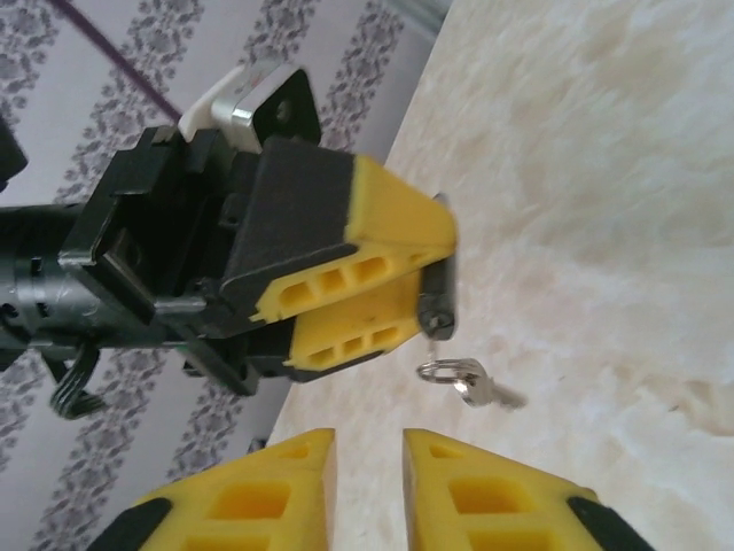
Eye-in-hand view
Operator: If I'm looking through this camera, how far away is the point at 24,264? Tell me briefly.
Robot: Estimated at 14.7cm.
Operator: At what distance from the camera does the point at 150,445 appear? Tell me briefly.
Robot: Depth: 66.0cm.
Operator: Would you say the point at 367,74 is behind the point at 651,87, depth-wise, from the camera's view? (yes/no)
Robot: Yes.
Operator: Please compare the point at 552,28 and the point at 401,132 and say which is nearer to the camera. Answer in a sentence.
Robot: It's the point at 552,28.
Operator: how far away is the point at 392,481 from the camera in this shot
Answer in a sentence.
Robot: The point at 392,481 sits about 36.0cm away.
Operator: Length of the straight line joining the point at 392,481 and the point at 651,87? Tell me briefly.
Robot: Straight line: 33.2cm.
